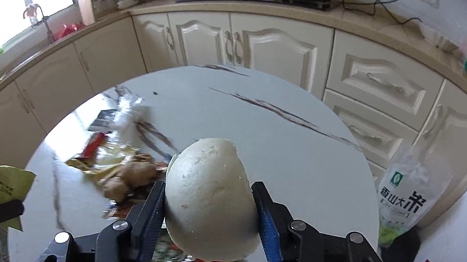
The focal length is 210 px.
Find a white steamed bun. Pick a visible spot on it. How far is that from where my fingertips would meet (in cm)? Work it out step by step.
Where the fingertips would meet: pixel (209, 190), depth ≈ 12.9 cm
White steamed bun: pixel (211, 202), depth ≈ 9.2 cm
Ahead = object depth - fingertip depth = 9.2 - 12.9 = -3.7 cm
Right of the fingertips ≈ 0.1 cm
Down from the fingertips ≈ -0.4 cm
Distance = √(ahead² + right² + down²) = √((-3.7)² + 0.1² + (-0.4)²) = 3.7 cm
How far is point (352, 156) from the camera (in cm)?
21.4
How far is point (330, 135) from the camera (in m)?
0.246
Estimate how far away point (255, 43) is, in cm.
69.9
